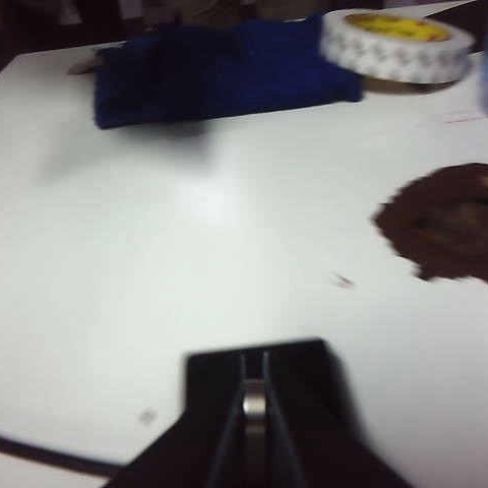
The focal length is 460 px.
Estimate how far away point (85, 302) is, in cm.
20.7
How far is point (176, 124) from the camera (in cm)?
35.1
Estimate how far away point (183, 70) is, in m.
0.399
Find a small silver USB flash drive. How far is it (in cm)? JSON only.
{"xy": [253, 402], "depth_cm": 9.2}
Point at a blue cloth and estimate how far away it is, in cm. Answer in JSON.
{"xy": [219, 72], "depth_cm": 38.5}
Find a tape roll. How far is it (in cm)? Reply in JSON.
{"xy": [397, 42], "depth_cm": 32.6}
